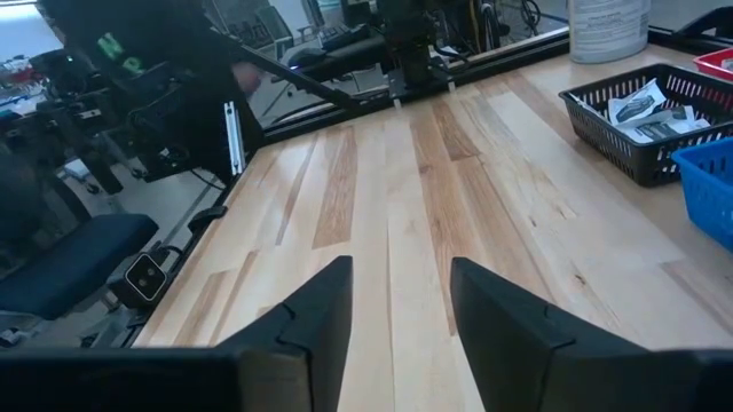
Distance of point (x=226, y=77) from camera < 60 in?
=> yep
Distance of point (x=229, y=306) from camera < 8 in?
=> nope
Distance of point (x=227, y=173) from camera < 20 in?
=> nope
